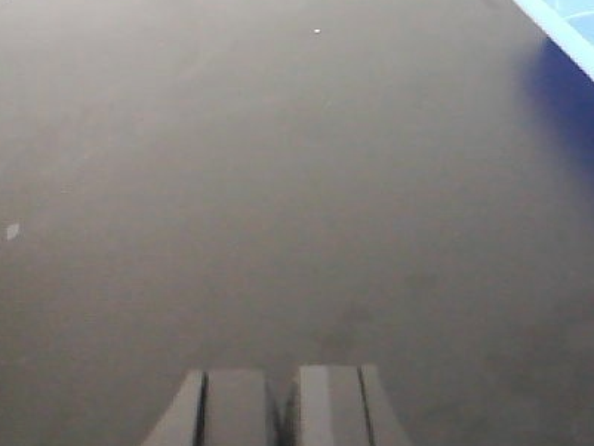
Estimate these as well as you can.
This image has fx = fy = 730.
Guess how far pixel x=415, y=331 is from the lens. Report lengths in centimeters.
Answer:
29.1 centimeters from the camera.
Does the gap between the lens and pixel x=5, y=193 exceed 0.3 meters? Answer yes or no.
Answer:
Yes
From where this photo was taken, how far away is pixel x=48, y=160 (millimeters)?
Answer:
It's about 463 millimeters away.
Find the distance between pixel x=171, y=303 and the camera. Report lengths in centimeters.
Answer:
It's roughly 33.1 centimeters from the lens.
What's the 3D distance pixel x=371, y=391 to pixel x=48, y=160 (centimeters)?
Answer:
~40.4 centimeters
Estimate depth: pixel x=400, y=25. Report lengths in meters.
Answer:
Pixel x=400, y=25 sits about 0.532 meters away.
